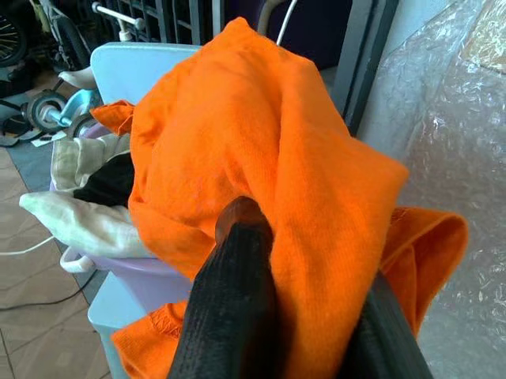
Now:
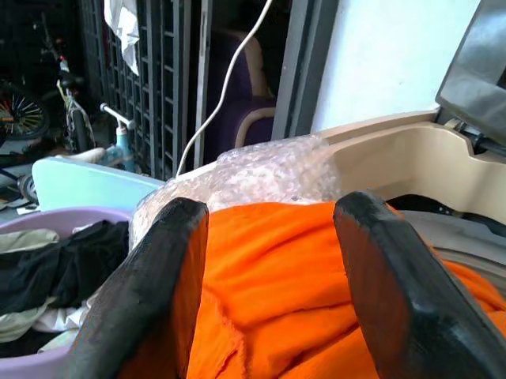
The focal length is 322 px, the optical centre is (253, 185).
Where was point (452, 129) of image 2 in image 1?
out of view
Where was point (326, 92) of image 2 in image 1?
out of view
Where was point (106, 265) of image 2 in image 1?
hidden
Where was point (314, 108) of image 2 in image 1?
out of view
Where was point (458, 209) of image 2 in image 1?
out of view
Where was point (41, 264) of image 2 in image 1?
hidden
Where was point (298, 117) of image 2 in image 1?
out of view
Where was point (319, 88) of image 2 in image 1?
out of view
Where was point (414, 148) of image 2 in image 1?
out of view
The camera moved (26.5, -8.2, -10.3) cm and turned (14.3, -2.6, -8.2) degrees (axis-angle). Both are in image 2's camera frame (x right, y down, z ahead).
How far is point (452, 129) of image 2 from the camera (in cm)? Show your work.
Same point in image 1: out of view, so can't triangulate
Depth by eye ≈ 37.5 cm
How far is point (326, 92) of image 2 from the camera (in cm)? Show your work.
Same point in image 1: out of view, so can't triangulate
Depth by eye ≈ 74.7 cm
